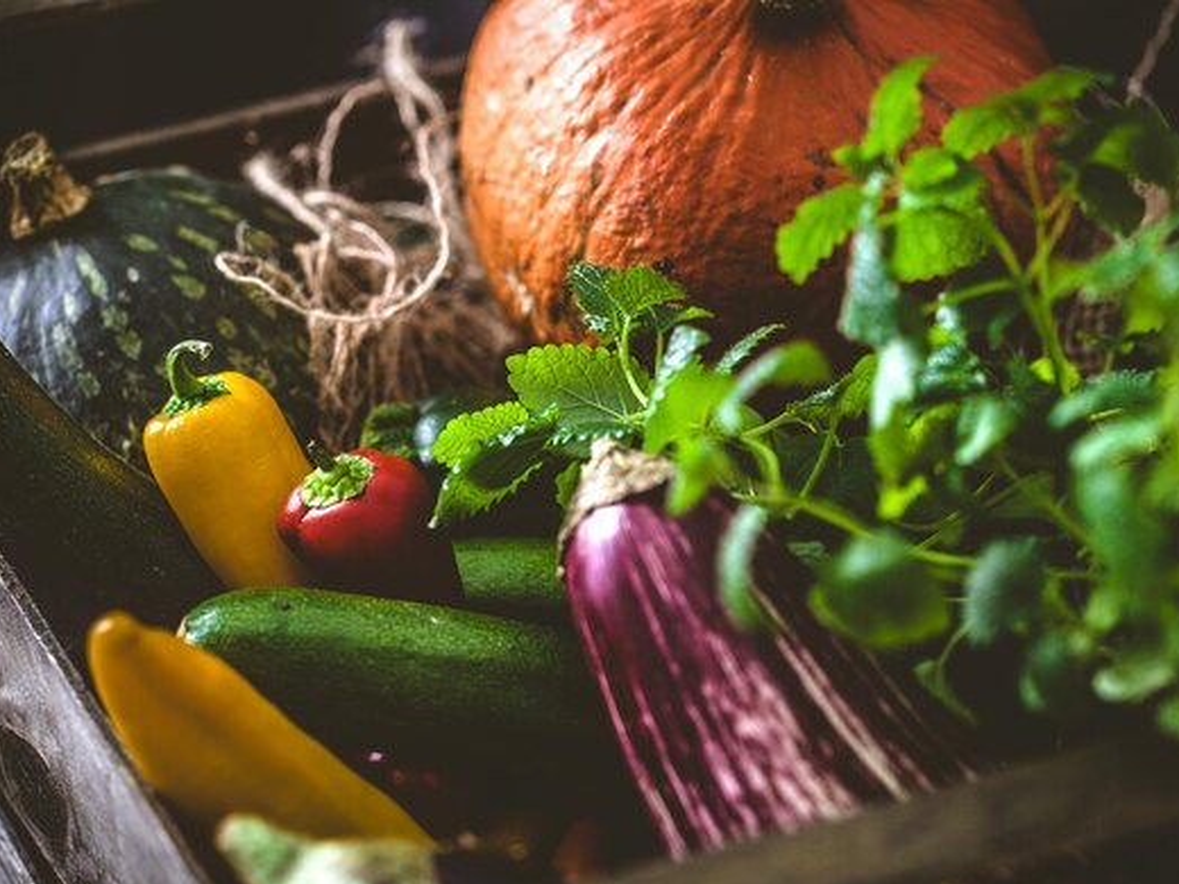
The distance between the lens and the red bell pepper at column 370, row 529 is 57.5 centimetres.
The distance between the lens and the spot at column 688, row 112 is 61.8 centimetres.
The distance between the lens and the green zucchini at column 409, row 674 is 54.8 centimetres.
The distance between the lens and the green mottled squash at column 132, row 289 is 69.0 centimetres.
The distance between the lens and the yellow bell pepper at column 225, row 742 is 49.1 centimetres.
